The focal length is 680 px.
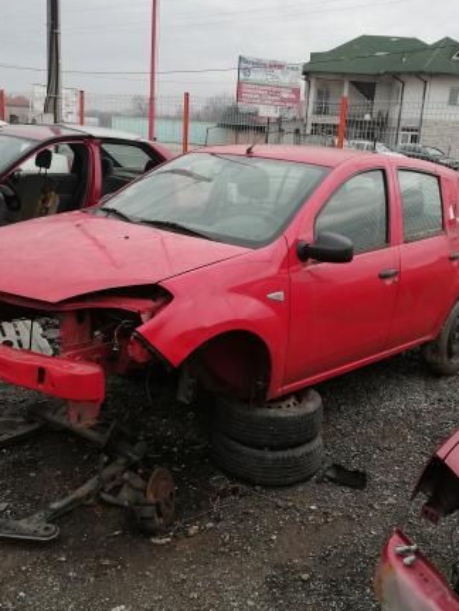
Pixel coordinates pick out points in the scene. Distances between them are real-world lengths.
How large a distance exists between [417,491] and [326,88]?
47.2 metres

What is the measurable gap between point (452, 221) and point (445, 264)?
419 millimetres

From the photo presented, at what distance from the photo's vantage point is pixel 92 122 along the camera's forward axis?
1479cm

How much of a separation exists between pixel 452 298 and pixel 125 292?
2.97 m

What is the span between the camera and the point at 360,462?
4114mm

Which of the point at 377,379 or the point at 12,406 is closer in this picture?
the point at 12,406

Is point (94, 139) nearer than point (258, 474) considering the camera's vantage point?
No

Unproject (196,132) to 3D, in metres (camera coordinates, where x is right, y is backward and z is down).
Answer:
(-0.61, -12.47, -3.18)

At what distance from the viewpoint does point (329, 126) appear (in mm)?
10875

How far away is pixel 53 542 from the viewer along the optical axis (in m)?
3.16

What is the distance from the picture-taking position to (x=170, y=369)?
10.1ft

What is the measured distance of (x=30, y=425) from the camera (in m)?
4.02

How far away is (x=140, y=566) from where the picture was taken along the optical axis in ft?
9.96

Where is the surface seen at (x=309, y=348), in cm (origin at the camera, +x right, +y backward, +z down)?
(46, -387, 24)

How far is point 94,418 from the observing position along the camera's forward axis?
3.23 meters

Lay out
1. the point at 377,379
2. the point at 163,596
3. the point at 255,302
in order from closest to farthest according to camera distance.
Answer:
1. the point at 163,596
2. the point at 255,302
3. the point at 377,379

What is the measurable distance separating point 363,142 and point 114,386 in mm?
7136

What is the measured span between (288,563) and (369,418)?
1816mm

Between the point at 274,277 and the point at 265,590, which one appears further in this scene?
the point at 274,277

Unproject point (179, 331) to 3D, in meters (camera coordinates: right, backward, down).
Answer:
(-0.23, -3.05, 0.11)

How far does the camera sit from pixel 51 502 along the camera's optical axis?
344 centimetres

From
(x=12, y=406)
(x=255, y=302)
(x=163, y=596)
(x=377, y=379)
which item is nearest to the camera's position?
(x=163, y=596)

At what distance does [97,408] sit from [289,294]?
46.5 inches
